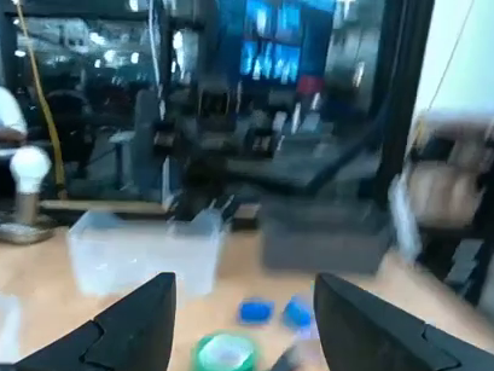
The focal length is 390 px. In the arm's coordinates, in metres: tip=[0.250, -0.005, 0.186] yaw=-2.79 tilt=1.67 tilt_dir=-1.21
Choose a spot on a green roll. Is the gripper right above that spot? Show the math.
Green roll: at (226, 351)
Spot straight below the gripper: below the image
Error right in the image ≈ 0.022 m
Error up in the image ≈ 0.227 m
Image right, in the arm's axes = (cos(yaw), sin(yaw)) = (cos(-2.79), sin(-2.79)) = (-0.939, -0.344)
Image up, in the arm's axes = (-sin(yaw), cos(yaw)) = (0.344, -0.939)
Move = error right · image right + error up · image up = 0.022 · (-0.939, -0.344) + 0.227 · (0.344, -0.939) = (0.057, -0.221) m
New position = tip + move = (0.250, -0.005) + (0.057, -0.221) = (0.307, -0.226) m
Length of the move = √(0.057² + (-0.221)²) = 0.228 m
Lined up (within 0.02 m)? 0.228 ≥ 0.02, so no
